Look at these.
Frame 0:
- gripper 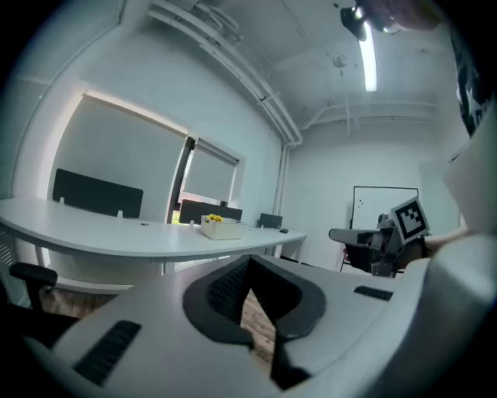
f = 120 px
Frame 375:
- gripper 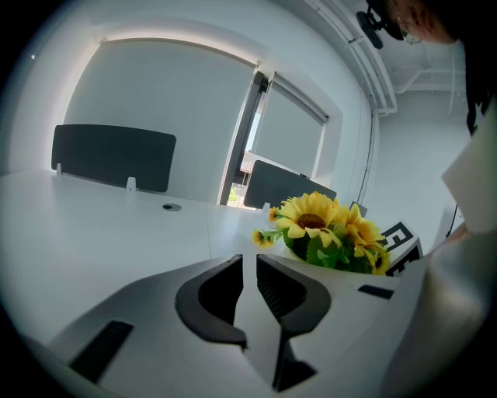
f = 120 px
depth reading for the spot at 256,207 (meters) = 0.59
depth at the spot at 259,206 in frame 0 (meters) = 2.00
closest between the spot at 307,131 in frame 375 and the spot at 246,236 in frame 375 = spot at 246,236 in frame 375
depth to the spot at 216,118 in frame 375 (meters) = 0.56
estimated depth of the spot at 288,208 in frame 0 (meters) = 2.52
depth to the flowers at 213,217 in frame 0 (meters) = 0.90
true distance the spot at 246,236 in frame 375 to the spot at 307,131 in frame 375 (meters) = 1.05
